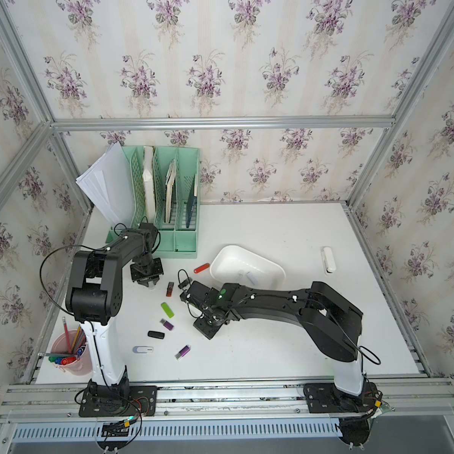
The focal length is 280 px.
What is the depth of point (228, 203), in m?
1.276
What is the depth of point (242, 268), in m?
1.028
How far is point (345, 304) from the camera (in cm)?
52.1
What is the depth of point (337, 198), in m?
1.275
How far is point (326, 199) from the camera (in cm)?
127.9
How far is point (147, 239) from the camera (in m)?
0.769
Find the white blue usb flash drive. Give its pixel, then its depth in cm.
(251, 276), 99.4 cm
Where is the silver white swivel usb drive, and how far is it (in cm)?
(146, 349), 83.1 cm
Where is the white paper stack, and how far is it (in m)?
(116, 196), 0.992 m
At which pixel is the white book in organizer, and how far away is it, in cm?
(148, 195), 100.0 cm
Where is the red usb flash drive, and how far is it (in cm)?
(202, 268), 101.8 cm
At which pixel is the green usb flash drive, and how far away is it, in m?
(168, 311), 0.912 m
